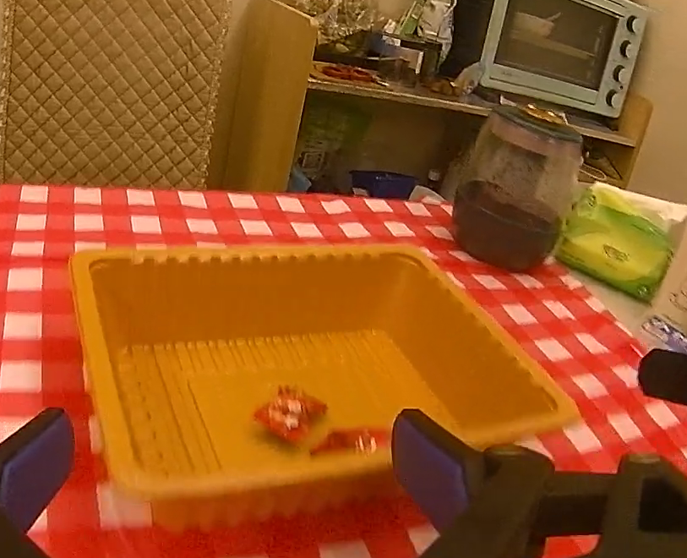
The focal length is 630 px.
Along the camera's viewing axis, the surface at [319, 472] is 27.6 cm out.
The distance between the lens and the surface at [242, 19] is 133.1 cm.
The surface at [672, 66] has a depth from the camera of 131.1 cm.
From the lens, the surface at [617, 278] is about 71.5 cm away.
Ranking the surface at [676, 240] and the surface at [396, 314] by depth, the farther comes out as the surface at [676, 240].
